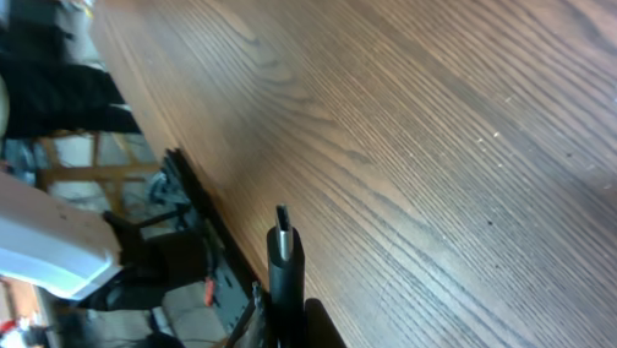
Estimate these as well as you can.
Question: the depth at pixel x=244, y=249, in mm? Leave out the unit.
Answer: 455

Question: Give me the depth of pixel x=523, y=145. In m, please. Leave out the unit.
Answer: 0.24

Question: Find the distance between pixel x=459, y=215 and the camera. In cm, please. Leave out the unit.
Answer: 28

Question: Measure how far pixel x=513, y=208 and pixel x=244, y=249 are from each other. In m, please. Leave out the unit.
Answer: 0.29

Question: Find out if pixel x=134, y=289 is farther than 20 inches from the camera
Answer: No.

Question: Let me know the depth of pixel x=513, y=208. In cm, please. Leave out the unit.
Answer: 25

